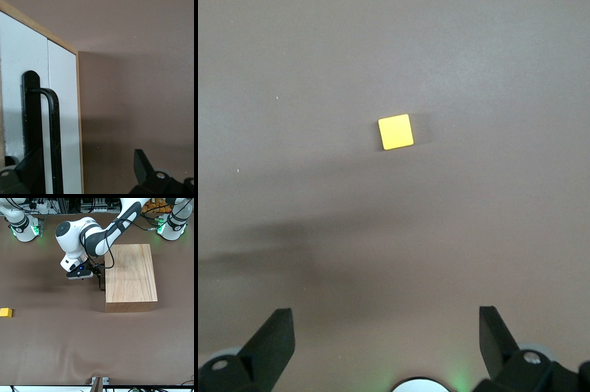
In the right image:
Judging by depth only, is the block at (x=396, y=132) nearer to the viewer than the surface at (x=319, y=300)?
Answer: yes
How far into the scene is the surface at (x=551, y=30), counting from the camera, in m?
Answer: about 0.504 m
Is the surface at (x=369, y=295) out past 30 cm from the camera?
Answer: yes
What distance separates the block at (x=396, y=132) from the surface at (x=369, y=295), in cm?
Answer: about 33.8 cm
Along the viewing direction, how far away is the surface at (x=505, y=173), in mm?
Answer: about 568 mm
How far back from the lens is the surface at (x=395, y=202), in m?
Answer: about 0.595 m
